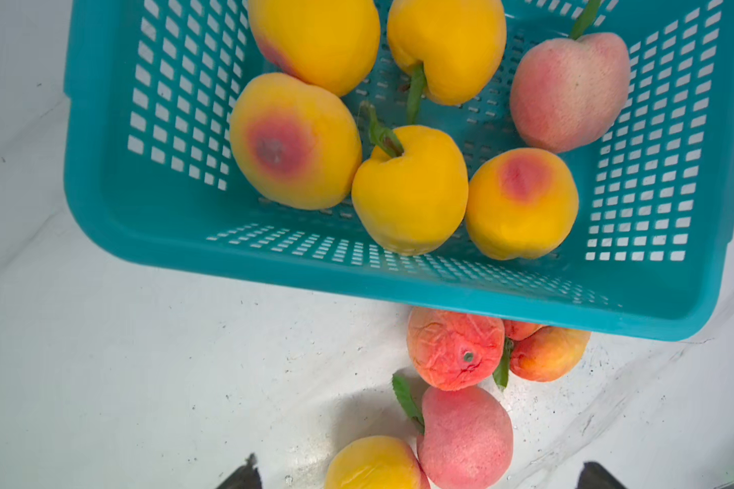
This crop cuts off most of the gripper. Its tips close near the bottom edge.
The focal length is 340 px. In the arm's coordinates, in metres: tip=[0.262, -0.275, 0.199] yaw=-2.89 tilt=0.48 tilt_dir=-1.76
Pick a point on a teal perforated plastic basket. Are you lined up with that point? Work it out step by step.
Teal perforated plastic basket: pixel (164, 58)
Where the gripper would land: (358, 341)
Error right in the image: about -0.102 m
Error up in the image: about 0.156 m
Image right, in the arm's axes = (cos(yaw), sin(yaw)) = (cos(-2.89), sin(-2.89)) = (-0.969, -0.249)
Image up, in the arm's axes = (-sin(yaw), cos(yaw)) = (0.249, -0.969)
Move = error right * image right + error up * image up = -0.102 * (-0.969, -0.249) + 0.156 * (0.249, -0.969) = (0.138, -0.126) m
New position = tip + move = (0.262, -0.275) + (0.138, -0.126) = (0.400, -0.401) m
Length of the move = sqrt(0.138^2 + (-0.126)^2) = 0.187 m
Lined up (within 0.02 m)? 0.187 >= 0.02, so no
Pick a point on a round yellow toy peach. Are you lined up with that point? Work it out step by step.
Round yellow toy peach: pixel (295, 144)
Where the gripper would land: (358, 341)
Error right in the image: about -0.038 m
Error up in the image: about 0.119 m
Image right, in the arm's axes = (cos(yaw), sin(yaw)) = (cos(-2.89), sin(-2.89)) = (-0.969, -0.249)
Image up, in the arm's axes = (-sin(yaw), cos(yaw)) = (0.249, -0.969)
Move = error right * image right + error up * image up = -0.038 * (-0.969, -0.249) + 0.119 * (0.249, -0.969) = (0.066, -0.106) m
New position = tip + move = (0.262, -0.275) + (0.066, -0.106) = (0.328, -0.381) m
Length of the move = sqrt(0.066^2 + (-0.106)^2) = 0.125 m
Lined up (within 0.02 m)? 0.125 >= 0.02, so no
